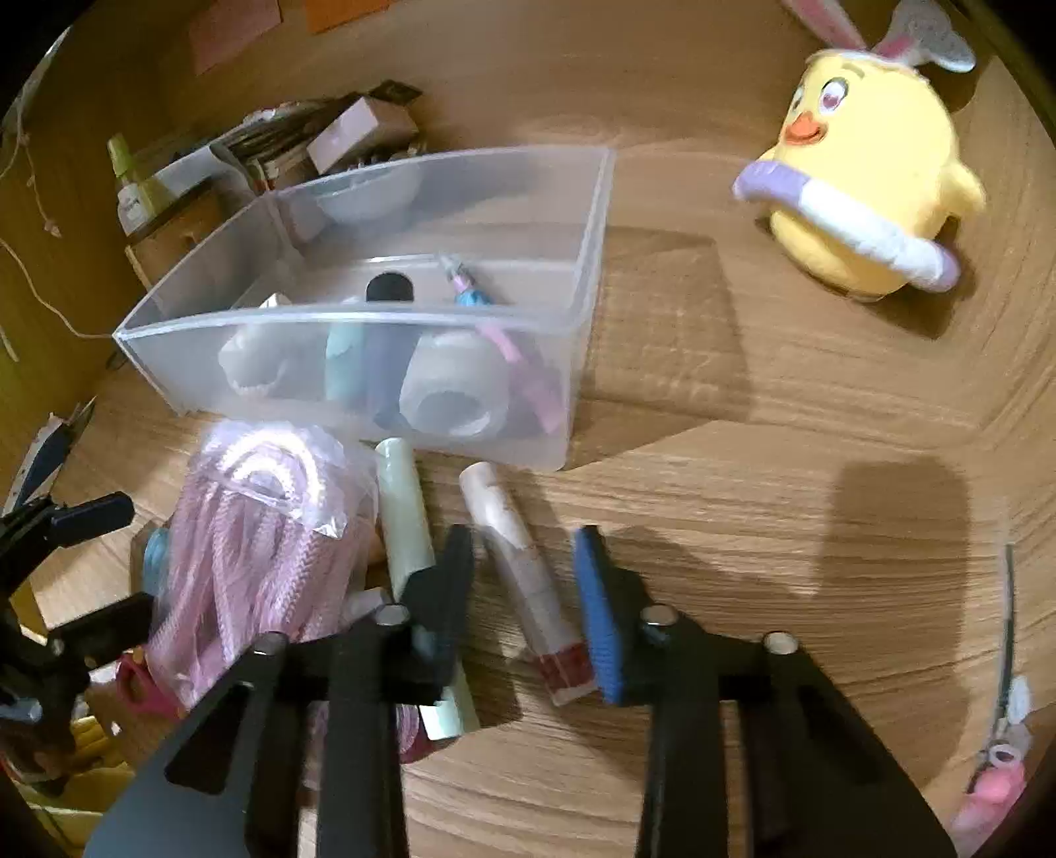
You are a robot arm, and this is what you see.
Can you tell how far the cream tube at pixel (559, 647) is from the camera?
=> 4.1 inches
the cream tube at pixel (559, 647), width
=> 0.6 inches
